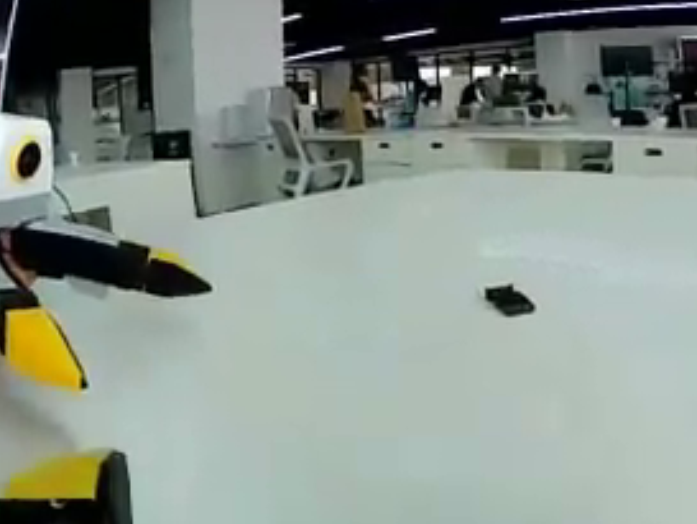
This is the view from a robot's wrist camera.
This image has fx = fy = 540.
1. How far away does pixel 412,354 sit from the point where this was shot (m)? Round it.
0.31 meters
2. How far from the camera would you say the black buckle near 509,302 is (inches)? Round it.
13 inches
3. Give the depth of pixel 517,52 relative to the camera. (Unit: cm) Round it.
485 centimeters
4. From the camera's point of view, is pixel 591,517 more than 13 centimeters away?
yep
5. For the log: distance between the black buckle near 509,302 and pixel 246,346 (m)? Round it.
0.17 meters
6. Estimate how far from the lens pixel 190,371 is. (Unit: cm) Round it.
31 centimeters
